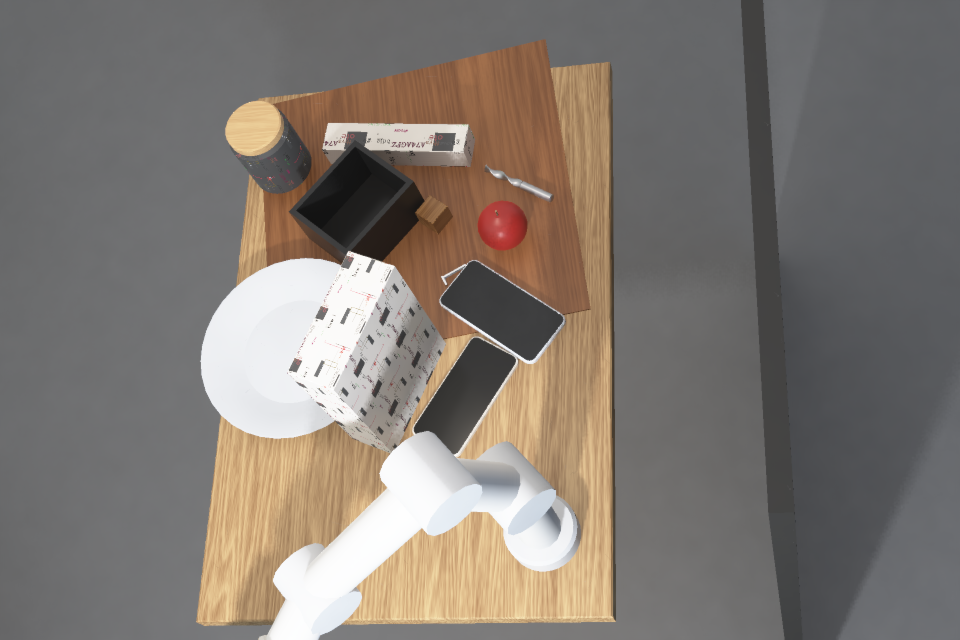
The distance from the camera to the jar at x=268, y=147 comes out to 1.72 meters.
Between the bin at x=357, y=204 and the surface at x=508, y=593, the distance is 0.57 meters.
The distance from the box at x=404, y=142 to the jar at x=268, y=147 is 0.18 meters.
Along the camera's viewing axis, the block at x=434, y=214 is 1.71 meters out.
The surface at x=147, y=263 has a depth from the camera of 2.63 meters.
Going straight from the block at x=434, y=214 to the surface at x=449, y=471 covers 0.58 meters.
